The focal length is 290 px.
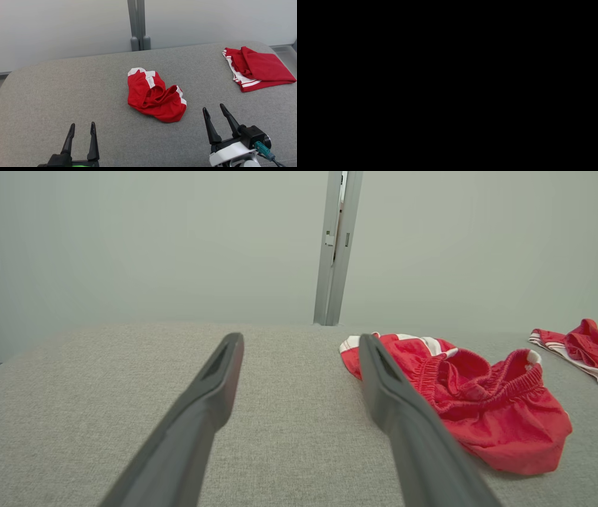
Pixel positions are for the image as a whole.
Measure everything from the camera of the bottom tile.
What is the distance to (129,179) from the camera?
2.100 ft

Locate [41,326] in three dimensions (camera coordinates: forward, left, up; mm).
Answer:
(795, 757, 35)

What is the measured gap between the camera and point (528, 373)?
277mm

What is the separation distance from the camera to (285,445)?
27.5 centimetres

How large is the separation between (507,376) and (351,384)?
0.162m

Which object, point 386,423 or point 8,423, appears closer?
point 386,423

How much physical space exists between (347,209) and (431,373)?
0.565m

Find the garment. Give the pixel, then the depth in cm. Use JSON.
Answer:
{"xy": [478, 408], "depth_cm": 27.6}

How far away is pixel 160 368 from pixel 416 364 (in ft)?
1.010

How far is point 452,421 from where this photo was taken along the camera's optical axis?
0.274 meters

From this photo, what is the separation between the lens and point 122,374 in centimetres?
34.9

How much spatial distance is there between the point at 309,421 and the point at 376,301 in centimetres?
61.4

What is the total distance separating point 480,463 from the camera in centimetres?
27.8

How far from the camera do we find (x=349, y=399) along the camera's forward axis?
0.338 meters

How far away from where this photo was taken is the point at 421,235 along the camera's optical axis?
763mm

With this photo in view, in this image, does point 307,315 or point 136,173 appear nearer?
point 136,173

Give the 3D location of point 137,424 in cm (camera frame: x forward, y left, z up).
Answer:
(28.2, 16.2, -8.6)

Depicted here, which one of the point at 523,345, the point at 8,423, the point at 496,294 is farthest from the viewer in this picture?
the point at 496,294
